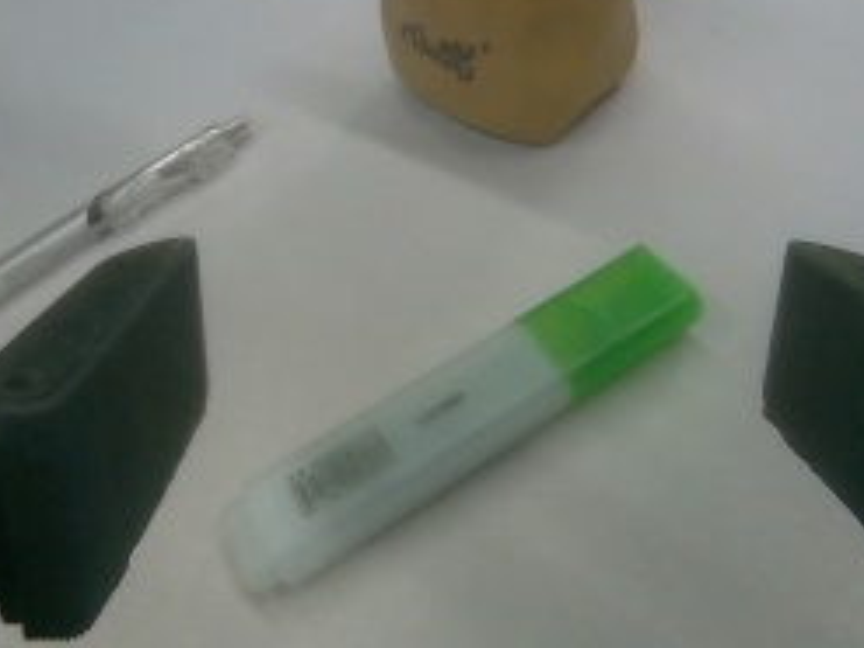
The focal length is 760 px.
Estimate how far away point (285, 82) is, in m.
0.294
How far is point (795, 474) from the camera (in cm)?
16.5
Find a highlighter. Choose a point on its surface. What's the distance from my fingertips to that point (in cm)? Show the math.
Where the fingertips would meet: at (474, 286), depth ≈ 11.2 cm
Highlighter: at (372, 471), depth ≈ 16.3 cm
Ahead = object depth - fingertip depth = 16.3 - 11.2 = 5.1 cm
Right of the fingertips ≈ -1.8 cm
Down from the fingertips ≈ 4.3 cm
Straight-line distance = √(ahead² + right² + down²) = √(5.1² + (-1.8)² + 4.3²) = 6.9 cm
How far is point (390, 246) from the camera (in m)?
0.229
